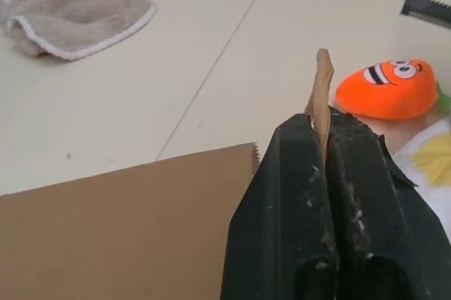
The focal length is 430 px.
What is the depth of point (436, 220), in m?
0.063
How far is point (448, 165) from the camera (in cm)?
19.0
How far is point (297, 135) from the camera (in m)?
0.075
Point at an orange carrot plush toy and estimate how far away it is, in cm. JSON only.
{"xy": [386, 88], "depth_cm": 39.0}
